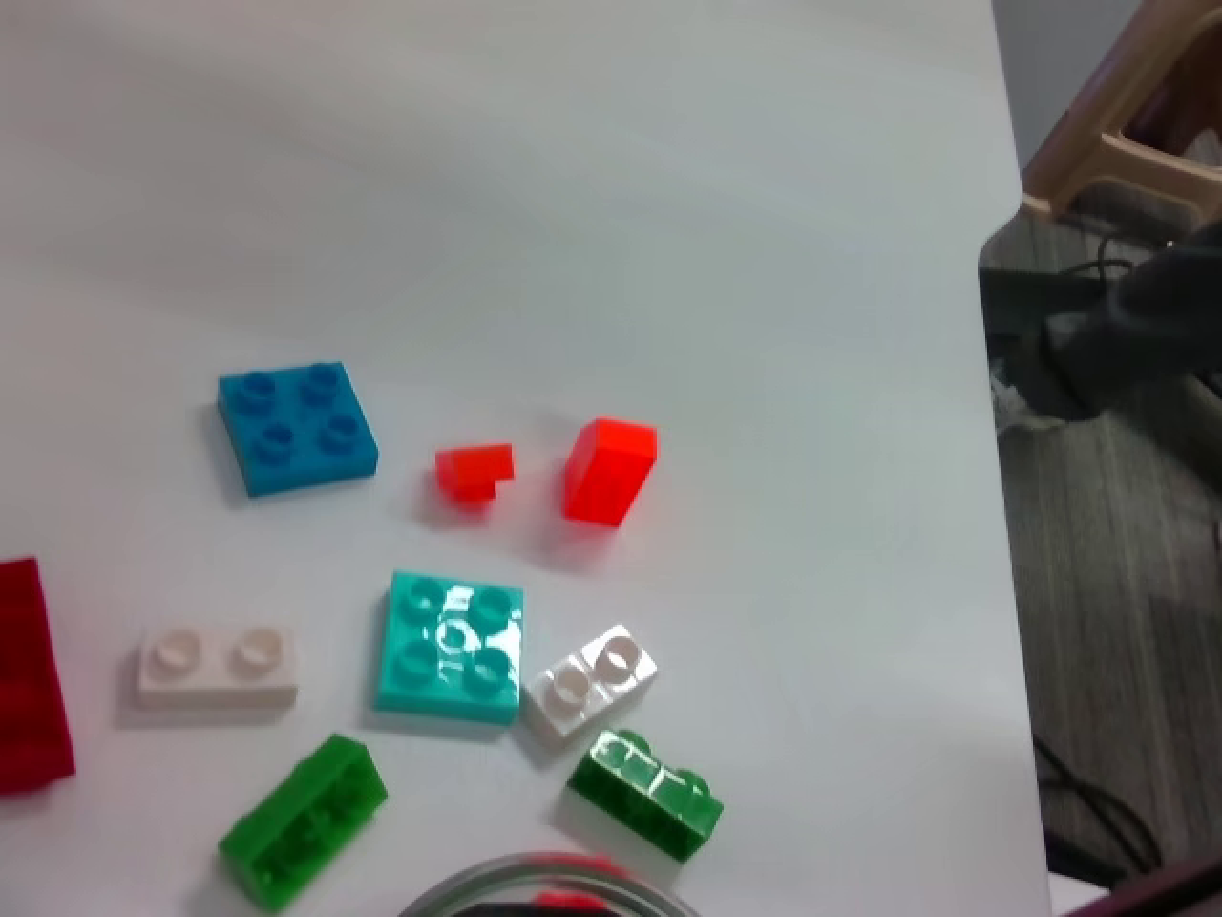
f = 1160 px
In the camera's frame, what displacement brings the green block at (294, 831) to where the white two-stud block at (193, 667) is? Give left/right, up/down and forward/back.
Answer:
Left by 24 mm, up by 29 mm, forward by 14 mm
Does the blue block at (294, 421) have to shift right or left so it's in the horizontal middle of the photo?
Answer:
Right
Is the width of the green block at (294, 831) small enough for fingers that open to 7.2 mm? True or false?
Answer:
False
